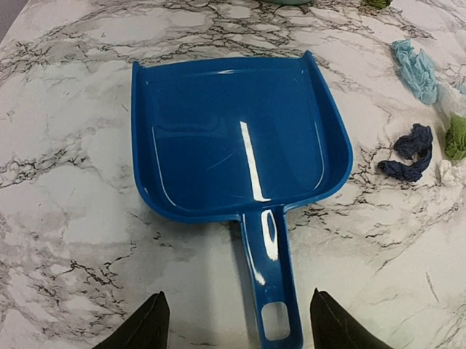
I want to know the distance between the gripper fingertips and the blue plastic dustpan at (x=240, y=138).
The fingertips are 9.2 cm from the blue plastic dustpan at (x=240, y=138).

